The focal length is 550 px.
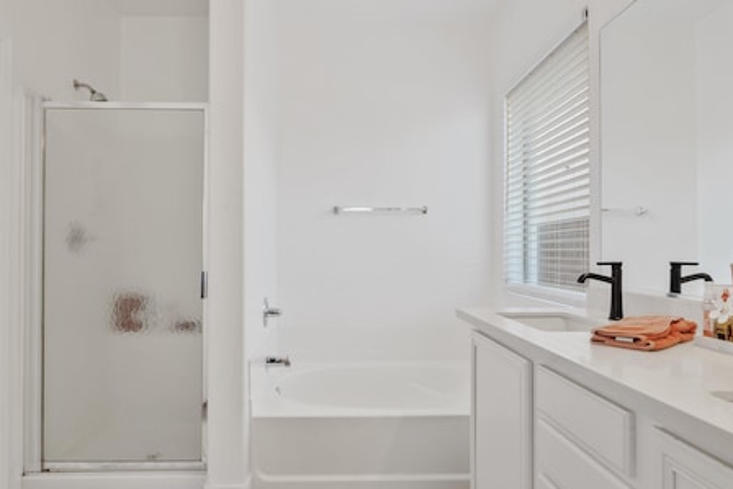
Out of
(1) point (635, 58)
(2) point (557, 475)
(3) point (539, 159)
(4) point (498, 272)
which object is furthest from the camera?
(4) point (498, 272)

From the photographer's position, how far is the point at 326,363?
11.2ft

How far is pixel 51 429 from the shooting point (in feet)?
7.87

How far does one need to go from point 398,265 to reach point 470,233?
1.68 feet

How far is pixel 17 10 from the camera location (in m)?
2.36

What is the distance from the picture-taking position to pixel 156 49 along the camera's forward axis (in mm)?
3510

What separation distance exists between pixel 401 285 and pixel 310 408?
1.22m

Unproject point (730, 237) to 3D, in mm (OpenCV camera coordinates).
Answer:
(953, -17, 1484)

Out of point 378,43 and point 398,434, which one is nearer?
point 398,434

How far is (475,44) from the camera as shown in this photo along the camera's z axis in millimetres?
3580

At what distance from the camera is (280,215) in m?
3.49

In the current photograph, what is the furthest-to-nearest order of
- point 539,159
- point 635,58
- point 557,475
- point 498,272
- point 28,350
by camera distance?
point 498,272, point 539,159, point 28,350, point 635,58, point 557,475

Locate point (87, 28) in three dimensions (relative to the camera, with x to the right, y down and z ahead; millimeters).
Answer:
(-1561, -1206, 3046)

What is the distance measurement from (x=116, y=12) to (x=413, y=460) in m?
3.13

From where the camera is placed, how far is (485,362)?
74.6 inches

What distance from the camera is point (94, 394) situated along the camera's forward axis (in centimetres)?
246

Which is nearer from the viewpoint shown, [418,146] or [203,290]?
[203,290]

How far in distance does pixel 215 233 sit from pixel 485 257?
1906mm

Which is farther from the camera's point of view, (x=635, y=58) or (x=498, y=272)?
(x=498, y=272)

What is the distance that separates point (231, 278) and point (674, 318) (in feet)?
5.26

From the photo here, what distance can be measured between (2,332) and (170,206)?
0.85 meters

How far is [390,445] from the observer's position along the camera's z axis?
2.40 metres

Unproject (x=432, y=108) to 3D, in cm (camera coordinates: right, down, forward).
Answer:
(42, -87, 357)
